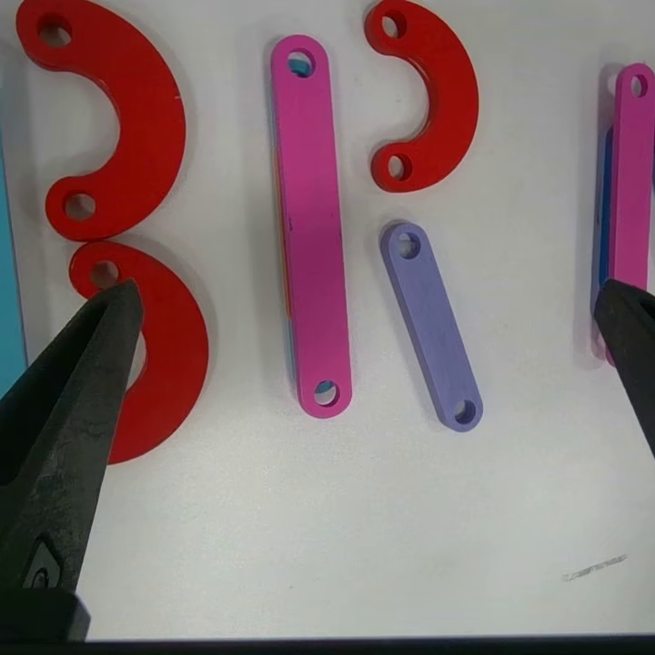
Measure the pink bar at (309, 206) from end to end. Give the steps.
Physical size: about 13.2 cm
Opposite edges: (298, 35), (324, 417)
Size in pixels = sqrt((324 - 298)^2 + (417 - 35)^2) = 383 px
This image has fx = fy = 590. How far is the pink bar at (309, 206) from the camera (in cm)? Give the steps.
Distance = focal length * physical size / size in pixels = 590 * 13.2 / 383 = 20.3 cm
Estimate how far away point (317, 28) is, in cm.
20.7
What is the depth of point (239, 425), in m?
0.210
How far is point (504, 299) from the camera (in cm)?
24.6
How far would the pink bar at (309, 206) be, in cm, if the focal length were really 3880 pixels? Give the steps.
Distance = focal length * physical size / size in pixels = 3880 * 13.2 / 383 = 133.7 cm
